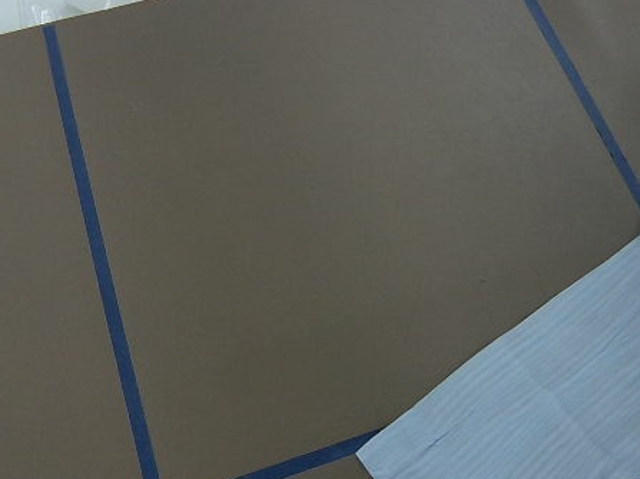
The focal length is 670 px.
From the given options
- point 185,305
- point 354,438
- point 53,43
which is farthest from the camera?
point 53,43

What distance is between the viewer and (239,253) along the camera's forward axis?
485 millimetres

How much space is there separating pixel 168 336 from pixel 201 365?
3.1 centimetres

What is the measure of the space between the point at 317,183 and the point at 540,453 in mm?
246

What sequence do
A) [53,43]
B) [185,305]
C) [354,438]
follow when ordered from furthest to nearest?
[53,43]
[185,305]
[354,438]

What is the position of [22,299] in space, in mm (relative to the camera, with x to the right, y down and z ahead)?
(-210, 42, 467)

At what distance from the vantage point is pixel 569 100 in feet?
1.787

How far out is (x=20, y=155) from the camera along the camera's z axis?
0.509 metres

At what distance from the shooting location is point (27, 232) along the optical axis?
0.486 m

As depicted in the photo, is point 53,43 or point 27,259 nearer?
point 27,259

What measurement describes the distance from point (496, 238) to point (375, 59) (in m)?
0.180

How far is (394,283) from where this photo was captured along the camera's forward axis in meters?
0.481

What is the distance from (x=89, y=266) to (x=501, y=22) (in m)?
0.392

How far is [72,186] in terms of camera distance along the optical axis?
501 mm

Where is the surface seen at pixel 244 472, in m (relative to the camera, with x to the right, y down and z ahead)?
(-0.049, 0.151, 0.429)

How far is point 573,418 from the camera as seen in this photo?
0.448 m

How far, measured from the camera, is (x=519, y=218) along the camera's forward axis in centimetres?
50.4

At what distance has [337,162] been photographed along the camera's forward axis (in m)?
0.516

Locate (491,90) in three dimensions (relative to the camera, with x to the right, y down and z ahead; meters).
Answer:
(0.140, -0.121, 0.546)

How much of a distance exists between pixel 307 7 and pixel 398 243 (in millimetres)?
227

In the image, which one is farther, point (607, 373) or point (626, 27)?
point (626, 27)

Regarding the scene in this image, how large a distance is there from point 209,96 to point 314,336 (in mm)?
213

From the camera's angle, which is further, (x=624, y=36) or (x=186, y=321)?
(x=624, y=36)
